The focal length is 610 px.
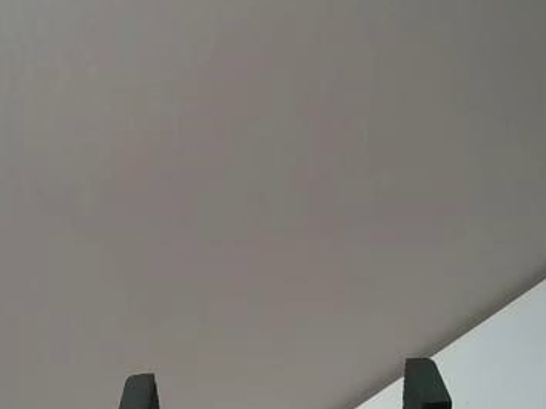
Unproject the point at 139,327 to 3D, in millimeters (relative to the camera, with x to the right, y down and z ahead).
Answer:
(-73, 67, 330)

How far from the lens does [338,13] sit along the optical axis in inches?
14.37

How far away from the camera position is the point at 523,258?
49.3 cm

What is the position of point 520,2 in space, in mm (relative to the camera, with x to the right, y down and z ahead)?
(182, -149, 446)

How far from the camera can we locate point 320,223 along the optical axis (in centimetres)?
38.2

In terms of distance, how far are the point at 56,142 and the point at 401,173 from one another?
0.744 ft

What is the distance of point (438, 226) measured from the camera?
1.436 feet

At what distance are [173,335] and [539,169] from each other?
1.046 ft

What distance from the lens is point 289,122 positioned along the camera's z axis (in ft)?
1.179

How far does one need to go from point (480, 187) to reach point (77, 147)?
295 millimetres

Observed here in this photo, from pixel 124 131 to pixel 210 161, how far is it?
2.04 inches

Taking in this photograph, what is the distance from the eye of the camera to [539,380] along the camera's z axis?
395 millimetres

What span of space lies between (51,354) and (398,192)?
239 mm

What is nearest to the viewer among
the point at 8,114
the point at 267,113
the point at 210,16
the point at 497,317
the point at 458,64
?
the point at 8,114

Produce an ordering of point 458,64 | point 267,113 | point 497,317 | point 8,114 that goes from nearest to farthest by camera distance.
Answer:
point 8,114 → point 267,113 → point 458,64 → point 497,317

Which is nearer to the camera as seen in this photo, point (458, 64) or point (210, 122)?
point (210, 122)

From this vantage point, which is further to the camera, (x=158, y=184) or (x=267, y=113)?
(x=267, y=113)

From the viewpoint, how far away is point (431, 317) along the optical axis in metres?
0.447

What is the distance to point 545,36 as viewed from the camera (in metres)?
0.466

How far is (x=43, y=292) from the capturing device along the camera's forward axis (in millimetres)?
301

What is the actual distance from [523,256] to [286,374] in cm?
22.9

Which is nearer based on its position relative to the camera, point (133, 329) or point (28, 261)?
point (28, 261)

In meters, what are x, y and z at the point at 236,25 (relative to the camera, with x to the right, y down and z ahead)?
(-0.020, -0.099, 0.332)
